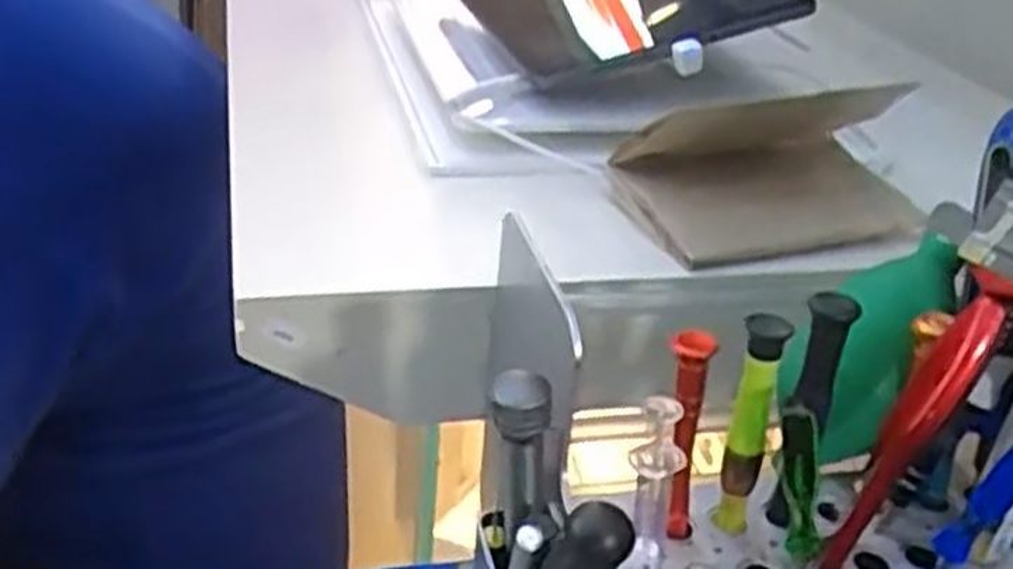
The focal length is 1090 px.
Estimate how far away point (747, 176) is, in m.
0.503
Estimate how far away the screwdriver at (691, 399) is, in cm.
36.5
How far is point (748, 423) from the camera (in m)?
0.363
